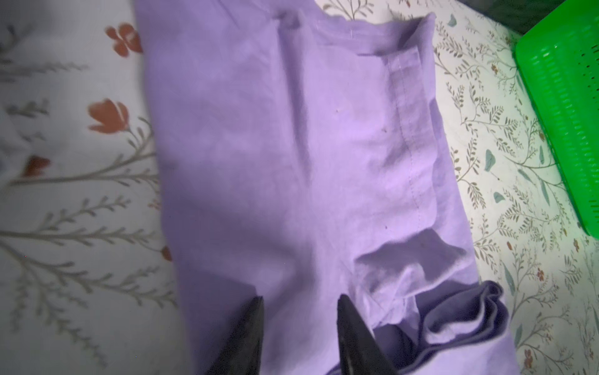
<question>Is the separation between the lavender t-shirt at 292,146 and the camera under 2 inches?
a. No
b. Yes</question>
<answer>a</answer>
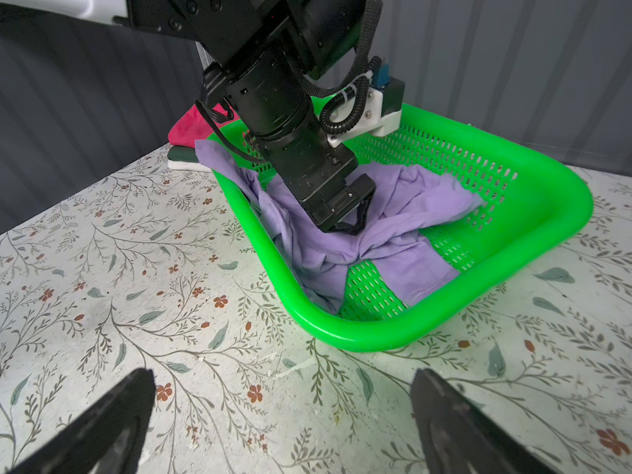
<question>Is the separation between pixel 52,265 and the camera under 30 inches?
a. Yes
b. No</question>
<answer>a</answer>
